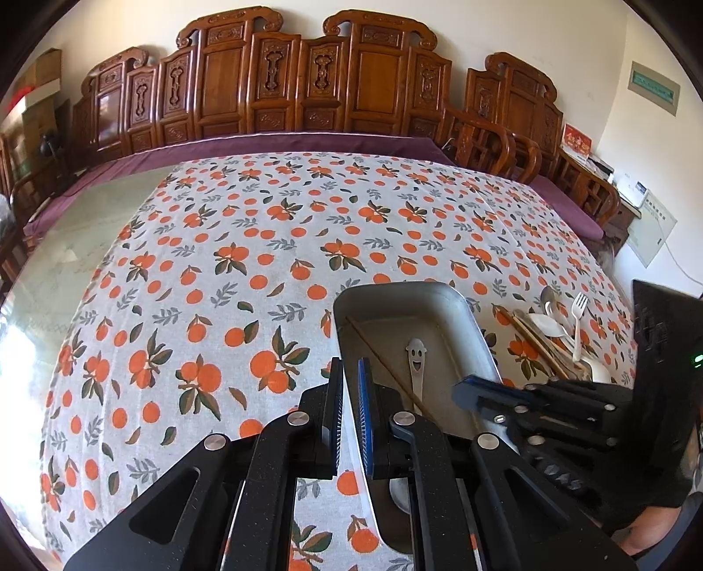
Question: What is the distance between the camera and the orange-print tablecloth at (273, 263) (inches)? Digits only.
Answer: 12.3

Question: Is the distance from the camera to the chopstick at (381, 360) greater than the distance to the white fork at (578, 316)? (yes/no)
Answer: no

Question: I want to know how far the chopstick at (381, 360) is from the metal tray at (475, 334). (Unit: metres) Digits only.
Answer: 0.088

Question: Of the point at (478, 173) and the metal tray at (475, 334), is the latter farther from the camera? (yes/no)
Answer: no

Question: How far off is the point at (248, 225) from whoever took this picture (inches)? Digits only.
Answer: 14.0

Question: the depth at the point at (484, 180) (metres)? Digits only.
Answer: 0.588

